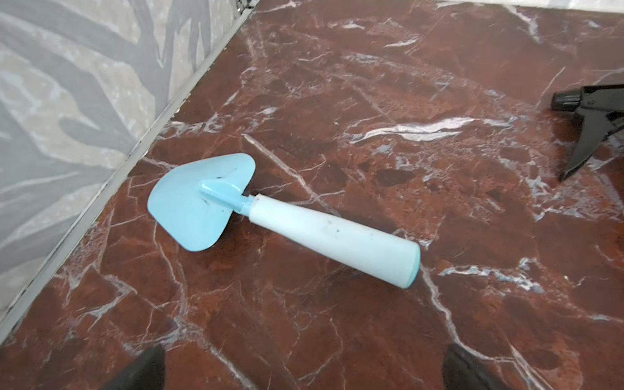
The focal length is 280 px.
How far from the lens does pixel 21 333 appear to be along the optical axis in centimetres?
17.3

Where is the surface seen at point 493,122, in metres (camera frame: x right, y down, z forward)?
(0.144, -0.054, 0.230)

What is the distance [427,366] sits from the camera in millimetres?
149

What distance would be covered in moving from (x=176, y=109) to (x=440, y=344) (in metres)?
0.28

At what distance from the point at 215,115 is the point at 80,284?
0.16 metres

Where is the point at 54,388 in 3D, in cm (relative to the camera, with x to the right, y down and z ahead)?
(-14.9, 10.5, 15.6)

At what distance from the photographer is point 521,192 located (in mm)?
196

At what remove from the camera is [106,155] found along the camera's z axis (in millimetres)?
288

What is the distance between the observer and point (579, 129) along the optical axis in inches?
8.64

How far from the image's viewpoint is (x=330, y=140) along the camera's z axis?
0.767ft

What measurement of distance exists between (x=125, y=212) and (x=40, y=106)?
4.56 inches

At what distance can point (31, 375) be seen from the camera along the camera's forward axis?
0.16 m

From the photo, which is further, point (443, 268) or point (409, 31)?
point (409, 31)

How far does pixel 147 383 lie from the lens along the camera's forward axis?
8.3 centimetres

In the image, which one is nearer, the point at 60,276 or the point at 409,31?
the point at 60,276

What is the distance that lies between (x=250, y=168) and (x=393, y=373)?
0.14 m

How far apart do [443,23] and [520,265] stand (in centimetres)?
24.4

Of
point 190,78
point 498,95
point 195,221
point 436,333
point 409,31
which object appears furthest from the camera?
point 190,78

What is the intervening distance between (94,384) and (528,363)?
239 mm

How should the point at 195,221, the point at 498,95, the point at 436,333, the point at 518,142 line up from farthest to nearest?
the point at 498,95 > the point at 518,142 > the point at 195,221 > the point at 436,333

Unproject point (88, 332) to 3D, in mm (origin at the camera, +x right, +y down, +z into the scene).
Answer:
(-141, 81, 170)

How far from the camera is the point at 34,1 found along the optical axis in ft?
0.69

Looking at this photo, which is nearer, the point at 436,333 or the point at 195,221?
the point at 436,333
